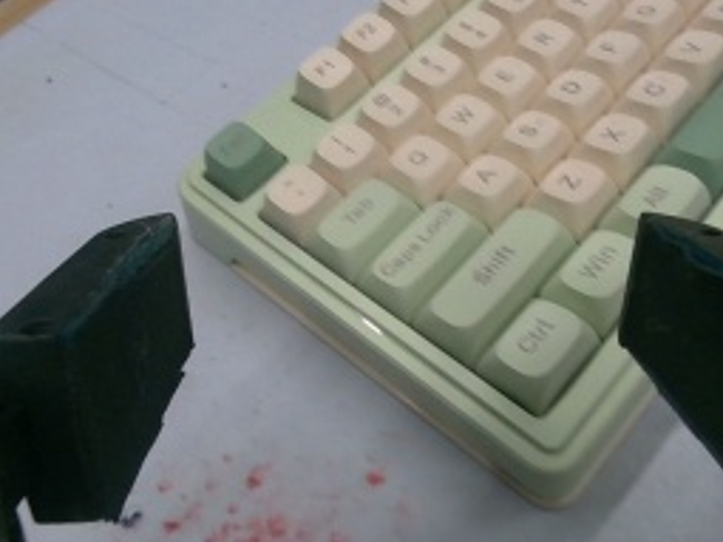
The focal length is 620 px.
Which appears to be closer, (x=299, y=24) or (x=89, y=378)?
(x=89, y=378)

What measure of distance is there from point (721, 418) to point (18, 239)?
0.24 metres

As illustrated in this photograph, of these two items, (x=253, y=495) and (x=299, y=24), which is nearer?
(x=253, y=495)

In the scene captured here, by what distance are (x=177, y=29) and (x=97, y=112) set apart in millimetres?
59

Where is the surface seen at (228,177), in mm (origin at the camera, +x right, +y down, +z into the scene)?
(-38, -27, 178)

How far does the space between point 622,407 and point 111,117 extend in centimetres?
24.1

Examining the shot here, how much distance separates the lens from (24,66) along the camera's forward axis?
323 mm

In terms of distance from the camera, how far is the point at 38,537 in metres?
0.17

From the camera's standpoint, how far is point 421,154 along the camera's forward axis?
0.17 metres

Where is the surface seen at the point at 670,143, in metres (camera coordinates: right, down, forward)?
(0.077, -0.032, 0.152)

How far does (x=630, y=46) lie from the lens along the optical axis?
0.17m

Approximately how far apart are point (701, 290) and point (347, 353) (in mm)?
100

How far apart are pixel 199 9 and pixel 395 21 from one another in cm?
15.3

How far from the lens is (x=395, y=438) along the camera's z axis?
156mm

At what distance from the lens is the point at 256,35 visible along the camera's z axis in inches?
11.17

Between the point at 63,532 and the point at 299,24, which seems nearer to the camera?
the point at 63,532

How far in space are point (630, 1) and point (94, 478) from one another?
0.20m

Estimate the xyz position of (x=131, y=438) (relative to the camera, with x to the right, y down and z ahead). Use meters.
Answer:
(-0.031, 0.023, 0.084)

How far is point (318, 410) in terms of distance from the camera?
0.17 m

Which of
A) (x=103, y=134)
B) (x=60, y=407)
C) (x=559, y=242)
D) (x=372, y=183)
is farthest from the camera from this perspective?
(x=103, y=134)

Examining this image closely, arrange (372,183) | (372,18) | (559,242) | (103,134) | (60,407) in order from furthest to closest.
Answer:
(103,134), (372,18), (372,183), (559,242), (60,407)

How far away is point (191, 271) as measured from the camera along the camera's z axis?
20.9 cm

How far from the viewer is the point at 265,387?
17.5 cm
